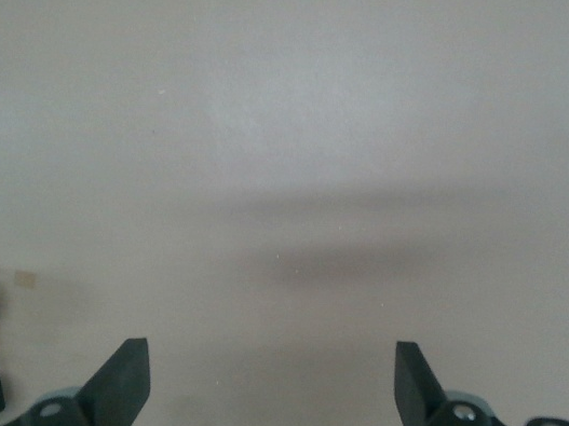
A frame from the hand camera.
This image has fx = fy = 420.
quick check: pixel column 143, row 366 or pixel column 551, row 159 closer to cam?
pixel column 143, row 366

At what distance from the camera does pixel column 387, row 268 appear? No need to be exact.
approximately 22 inches

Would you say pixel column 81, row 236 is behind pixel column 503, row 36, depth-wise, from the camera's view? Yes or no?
yes

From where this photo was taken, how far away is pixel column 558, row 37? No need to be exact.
approximately 19 inches

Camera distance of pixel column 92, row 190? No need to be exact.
approximately 22 inches

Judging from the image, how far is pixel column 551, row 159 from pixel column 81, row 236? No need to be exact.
approximately 25 inches

